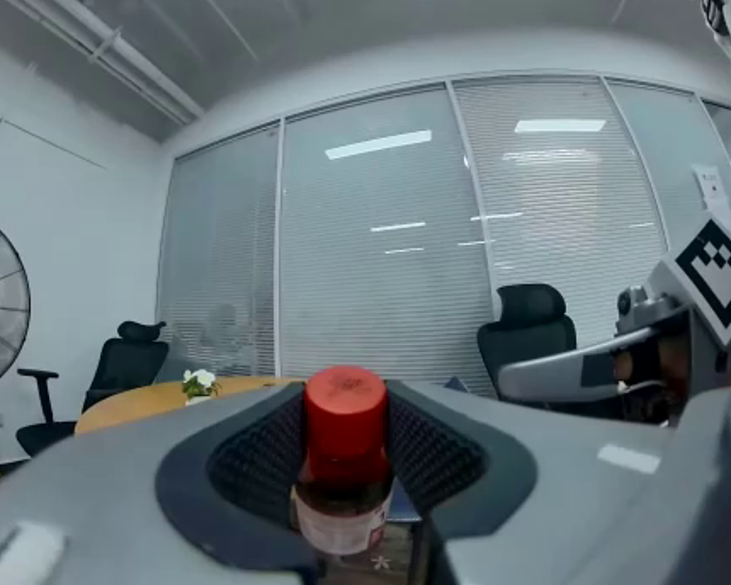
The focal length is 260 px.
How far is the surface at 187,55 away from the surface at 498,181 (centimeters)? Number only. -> 267.9
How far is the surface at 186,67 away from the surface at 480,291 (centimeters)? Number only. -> 294.9
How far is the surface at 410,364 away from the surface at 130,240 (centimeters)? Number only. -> 205.4
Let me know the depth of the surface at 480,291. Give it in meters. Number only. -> 1.153
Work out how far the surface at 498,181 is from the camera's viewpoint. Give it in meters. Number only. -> 1.120
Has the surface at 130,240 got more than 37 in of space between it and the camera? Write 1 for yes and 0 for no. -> 1
